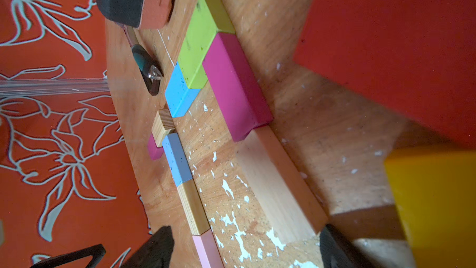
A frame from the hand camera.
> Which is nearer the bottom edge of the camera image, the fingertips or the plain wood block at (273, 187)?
The fingertips are nearer the bottom of the camera image than the plain wood block at (273, 187).
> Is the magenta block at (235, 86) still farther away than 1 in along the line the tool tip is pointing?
Yes.
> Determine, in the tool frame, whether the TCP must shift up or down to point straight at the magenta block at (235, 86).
In the gripper's own frame, pointing straight at the magenta block at (235, 86) requires the gripper to move up.
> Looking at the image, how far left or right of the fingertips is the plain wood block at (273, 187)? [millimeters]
14 mm to the right to line up with the plain wood block at (273, 187).
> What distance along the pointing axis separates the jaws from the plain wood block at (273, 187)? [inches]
Close to 0.6 in.
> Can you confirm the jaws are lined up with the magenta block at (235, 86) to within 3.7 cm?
No.
